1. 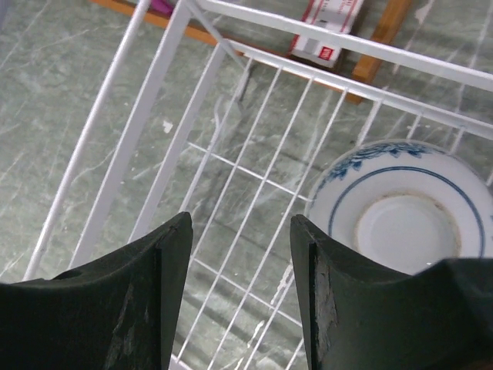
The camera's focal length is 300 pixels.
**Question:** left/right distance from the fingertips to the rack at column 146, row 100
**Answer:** Left 68 mm

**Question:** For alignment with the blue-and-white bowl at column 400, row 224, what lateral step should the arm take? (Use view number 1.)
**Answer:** Right 87 mm

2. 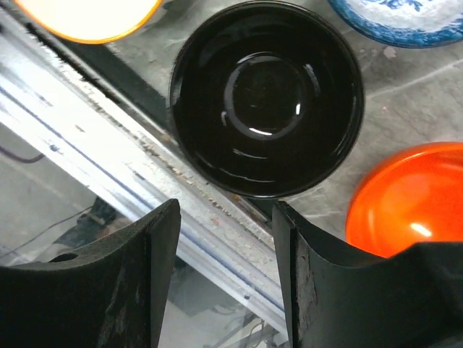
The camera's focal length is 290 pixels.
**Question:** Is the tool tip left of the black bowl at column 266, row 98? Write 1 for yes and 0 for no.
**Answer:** 1

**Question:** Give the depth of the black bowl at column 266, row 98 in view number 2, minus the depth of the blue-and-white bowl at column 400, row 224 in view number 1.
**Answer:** 36 mm

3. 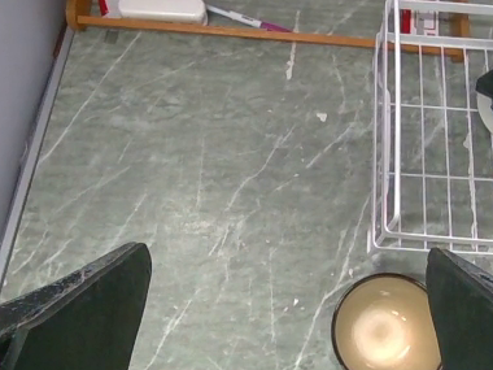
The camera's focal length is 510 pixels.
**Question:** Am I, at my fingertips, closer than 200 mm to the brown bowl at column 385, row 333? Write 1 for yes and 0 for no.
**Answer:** 0

